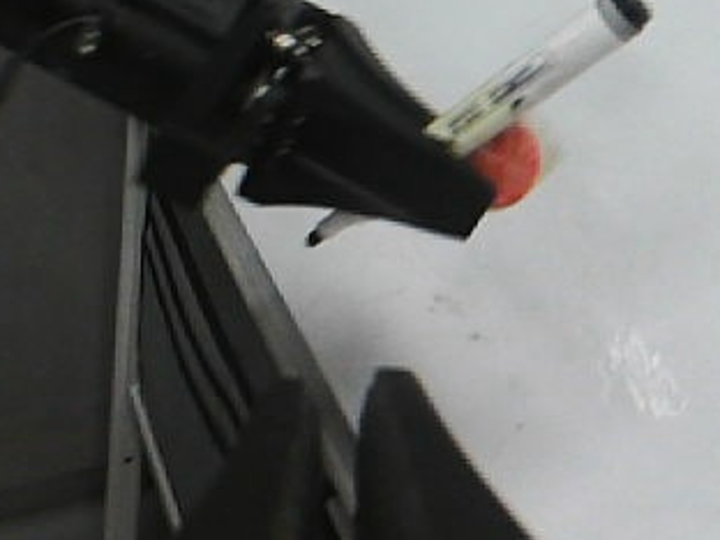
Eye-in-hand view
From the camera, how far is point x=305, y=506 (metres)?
0.089 m
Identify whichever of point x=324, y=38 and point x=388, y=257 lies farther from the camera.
Point x=388, y=257
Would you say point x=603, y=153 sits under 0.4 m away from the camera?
No
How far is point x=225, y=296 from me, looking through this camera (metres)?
0.794 m
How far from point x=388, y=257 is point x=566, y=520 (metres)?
0.168 m
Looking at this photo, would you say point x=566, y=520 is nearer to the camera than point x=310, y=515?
No
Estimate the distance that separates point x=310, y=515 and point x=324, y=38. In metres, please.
0.248 m
